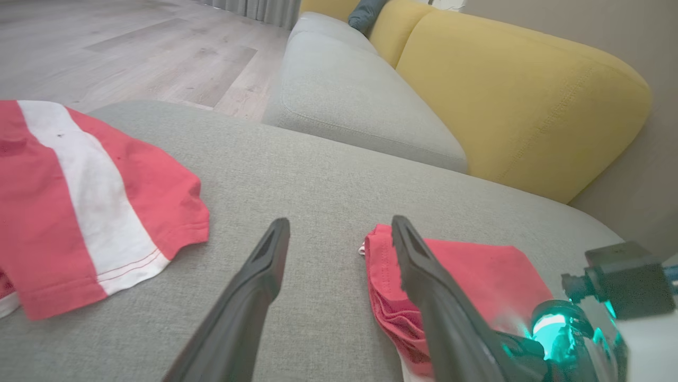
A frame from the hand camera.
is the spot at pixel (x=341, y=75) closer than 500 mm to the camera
no

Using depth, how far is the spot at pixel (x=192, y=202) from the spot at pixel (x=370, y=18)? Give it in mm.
2395 mm

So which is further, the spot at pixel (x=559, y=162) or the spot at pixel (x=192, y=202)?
the spot at pixel (x=559, y=162)

